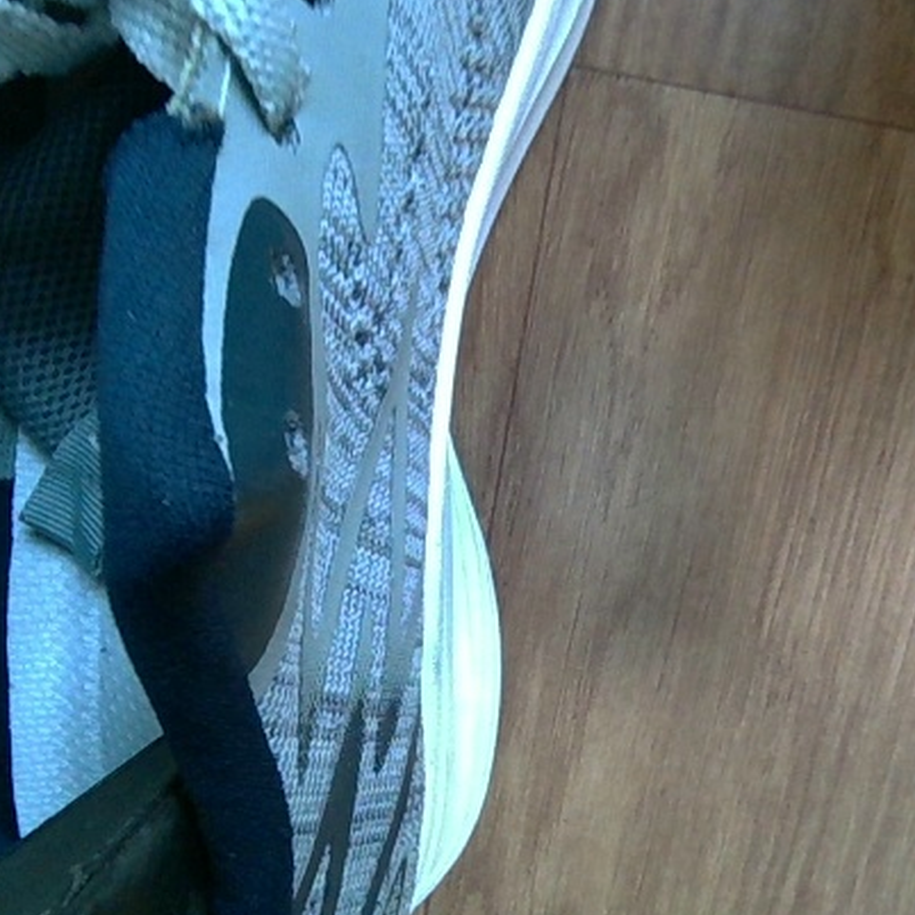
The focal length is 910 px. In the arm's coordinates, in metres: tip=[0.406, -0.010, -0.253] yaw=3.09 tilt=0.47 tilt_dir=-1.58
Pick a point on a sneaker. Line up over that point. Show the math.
Sneaker: at (205, 258)
Spot straight below the gripper: (600, 614)
Gap right in the image ≈ -0.032 m
Gap up in the image ≈ 0.042 m
Image right, in the arm's axes = (cos(yaw), sin(yaw)) = (cos(3.09), sin(3.09)) = (-0.999, 0.052)
Image up, in the arm's axes = (-sin(yaw), cos(yaw)) = (-0.052, -0.999)
Move = gap right × image right + gap up × image up = -0.032 × (-0.999, 0.052) + 0.042 × (-0.052, -0.999) = (0.030, -0.044) m
New position = tip + move = (0.406, -0.010) + (0.030, -0.044) = (0.436, -0.054) m
Distance to move = √(0.030² + (-0.044)²) = 0.053 m
Lined up before moving (within 0.02 m)? 0.053 ≥ 0.02, so no
